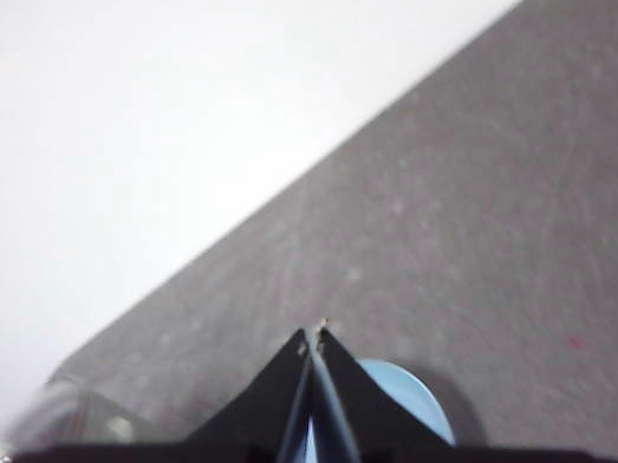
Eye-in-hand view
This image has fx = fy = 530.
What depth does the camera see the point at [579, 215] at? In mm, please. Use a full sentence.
The distance between the lens and the point at [579, 215] is 359 mm.
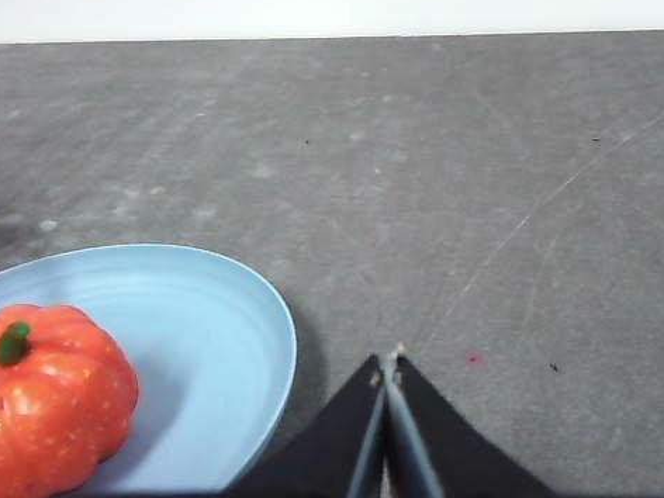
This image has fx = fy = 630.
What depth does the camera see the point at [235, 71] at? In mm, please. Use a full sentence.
The distance between the lens and the point at [235, 71] is 657 mm.
